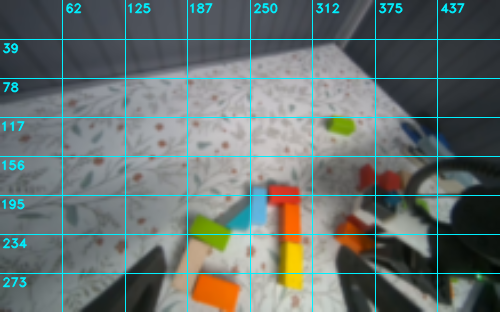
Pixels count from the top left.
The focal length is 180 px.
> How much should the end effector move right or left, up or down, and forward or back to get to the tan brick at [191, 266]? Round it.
8 cm to the left, then 15 cm down, then 9 cm forward
